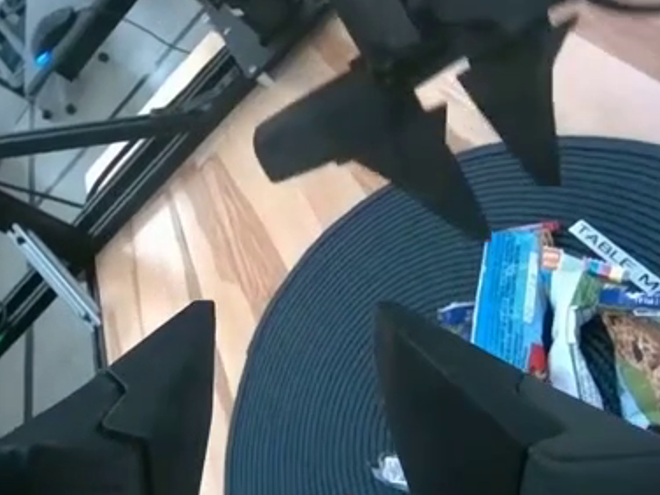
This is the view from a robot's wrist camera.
Query: What's the depth to the mat located at (290, 327)? In cm, please. No need to be exact. Format: JSON
Result: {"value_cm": 44}
Query: If I'm looking through this camera, how far away is the point at (308, 309)? In cm, please. No need to be exact. Format: JSON
Result: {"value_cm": 44}
Query: From this vantage point, how far off is the point at (532, 62)? In cm, please. No need to be exact. Format: JSON
Result: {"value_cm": 28}
Query: Can you tell how far the point at (395, 200) is from the camera? In cm, please. No need to be exact. Format: JSON
Result: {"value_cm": 43}
